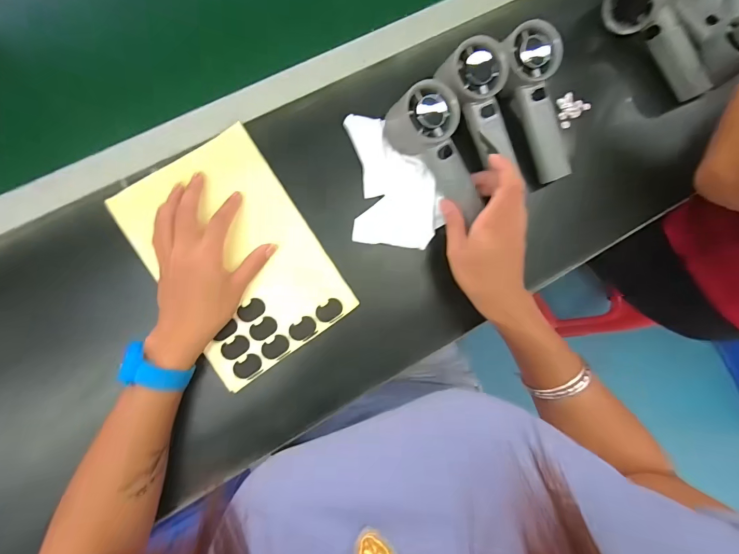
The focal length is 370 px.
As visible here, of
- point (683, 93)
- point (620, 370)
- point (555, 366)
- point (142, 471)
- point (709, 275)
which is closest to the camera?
point (142, 471)

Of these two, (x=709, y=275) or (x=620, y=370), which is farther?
(x=620, y=370)

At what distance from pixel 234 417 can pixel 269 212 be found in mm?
218

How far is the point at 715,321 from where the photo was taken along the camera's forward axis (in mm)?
632

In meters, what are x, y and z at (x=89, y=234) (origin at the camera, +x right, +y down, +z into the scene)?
(-0.290, -0.044, 0.371)

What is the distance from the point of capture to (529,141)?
0.420 metres

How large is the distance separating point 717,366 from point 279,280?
170.9 centimetres

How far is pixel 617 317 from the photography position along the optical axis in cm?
92.2

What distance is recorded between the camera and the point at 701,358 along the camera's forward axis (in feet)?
4.784

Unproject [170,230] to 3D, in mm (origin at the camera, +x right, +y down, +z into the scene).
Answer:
(-184, -43, 334)

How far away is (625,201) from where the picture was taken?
1.848 ft

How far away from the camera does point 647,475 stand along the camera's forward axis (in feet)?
1.064

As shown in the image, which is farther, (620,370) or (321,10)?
(620,370)

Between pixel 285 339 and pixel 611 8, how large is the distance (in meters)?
0.532

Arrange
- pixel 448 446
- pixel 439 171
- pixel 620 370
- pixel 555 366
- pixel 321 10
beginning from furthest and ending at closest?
pixel 620 370, pixel 321 10, pixel 439 171, pixel 555 366, pixel 448 446

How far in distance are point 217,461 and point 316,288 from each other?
20.0 centimetres

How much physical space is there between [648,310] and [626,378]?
1377 millimetres

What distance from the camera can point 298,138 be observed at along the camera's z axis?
421 mm

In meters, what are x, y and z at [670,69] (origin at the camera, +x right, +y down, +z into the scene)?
(0.352, -0.244, 0.455)

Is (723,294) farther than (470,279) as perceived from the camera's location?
Yes

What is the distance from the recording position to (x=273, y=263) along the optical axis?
38.0 cm

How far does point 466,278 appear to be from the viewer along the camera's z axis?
0.363 metres

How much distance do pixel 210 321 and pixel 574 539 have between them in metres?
0.294
